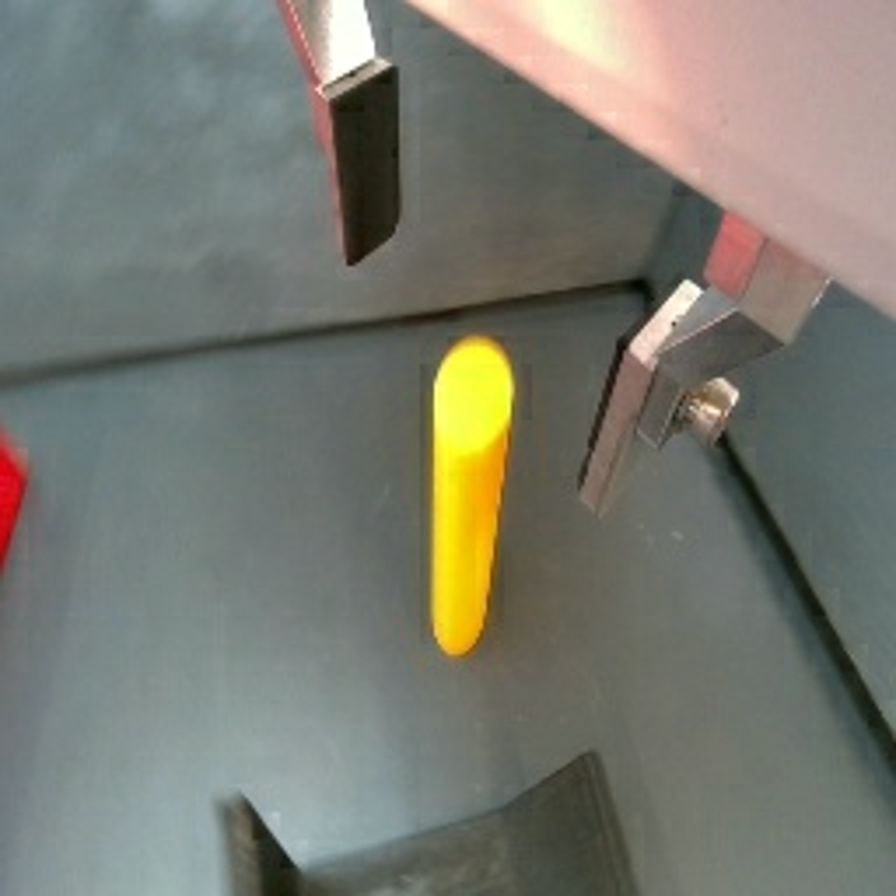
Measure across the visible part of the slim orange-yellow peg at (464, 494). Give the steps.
Physical span ~ 1.9 cm
Opposite edges: (435, 494), (498, 496)
Apparent span = sqrt((498 - 435)**2 + (496 - 494)**2) = 63 px
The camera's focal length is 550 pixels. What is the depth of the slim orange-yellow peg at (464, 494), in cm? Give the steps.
Distance = focal length * physical span / apparent span = 550 * 1.9 / 63 = 16.6 cm
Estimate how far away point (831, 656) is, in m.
0.226
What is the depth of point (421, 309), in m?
0.323
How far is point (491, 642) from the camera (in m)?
0.230
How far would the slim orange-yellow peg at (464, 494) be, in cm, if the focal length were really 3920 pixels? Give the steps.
Distance = focal length * physical span / apparent span = 3920 * 1.9 / 63 = 118.2 cm
